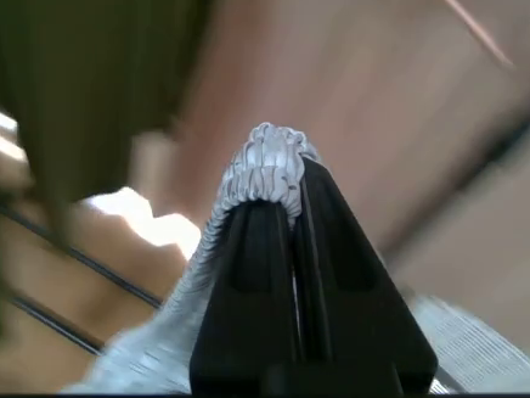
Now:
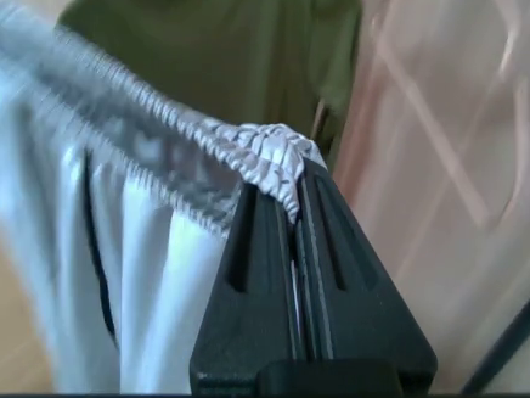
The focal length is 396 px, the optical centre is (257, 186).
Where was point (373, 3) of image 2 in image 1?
out of view
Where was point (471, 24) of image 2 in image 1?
out of view
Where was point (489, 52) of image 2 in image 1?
out of view
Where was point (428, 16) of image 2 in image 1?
out of view
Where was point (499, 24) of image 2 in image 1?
out of view
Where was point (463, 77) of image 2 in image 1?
out of view
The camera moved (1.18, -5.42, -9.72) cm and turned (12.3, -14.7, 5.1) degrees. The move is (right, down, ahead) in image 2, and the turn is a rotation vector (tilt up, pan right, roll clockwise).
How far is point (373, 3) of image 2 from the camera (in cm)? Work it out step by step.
Same point in image 1: out of view, so can't triangulate
Depth by eye: about 54.5 cm
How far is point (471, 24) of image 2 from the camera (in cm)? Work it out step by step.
Same point in image 1: out of view, so can't triangulate
Depth by eye: about 50.8 cm
